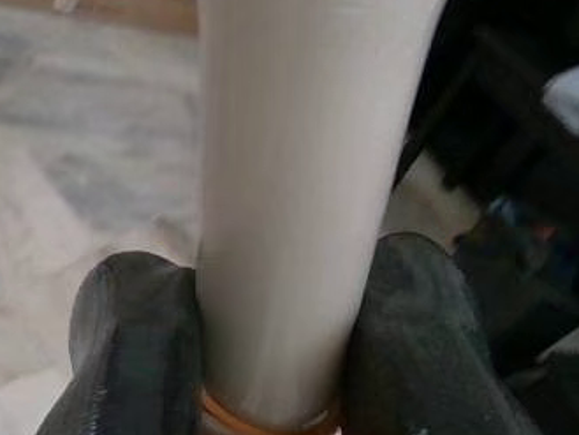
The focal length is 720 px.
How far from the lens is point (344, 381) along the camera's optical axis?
90 millimetres

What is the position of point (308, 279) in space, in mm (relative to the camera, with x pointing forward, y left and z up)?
(77, -2, -7)

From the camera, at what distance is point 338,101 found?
6.7 centimetres

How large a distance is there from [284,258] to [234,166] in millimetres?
11

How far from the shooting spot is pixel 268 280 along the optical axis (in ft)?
0.25

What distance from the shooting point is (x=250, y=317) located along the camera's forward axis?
0.08 meters

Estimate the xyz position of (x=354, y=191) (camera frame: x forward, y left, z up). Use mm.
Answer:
(75, -7, 3)

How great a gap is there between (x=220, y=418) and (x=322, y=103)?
4.3 cm

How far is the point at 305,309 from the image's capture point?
0.08 m

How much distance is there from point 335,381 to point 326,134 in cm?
3.5

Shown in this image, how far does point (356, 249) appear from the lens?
78 millimetres

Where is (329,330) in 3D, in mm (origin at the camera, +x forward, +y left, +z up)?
(82, -5, -13)

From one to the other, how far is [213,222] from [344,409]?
0.099 ft

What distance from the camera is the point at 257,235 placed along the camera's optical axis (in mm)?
76

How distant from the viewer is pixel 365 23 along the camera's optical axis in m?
0.06

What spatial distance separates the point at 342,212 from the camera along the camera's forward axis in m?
0.07
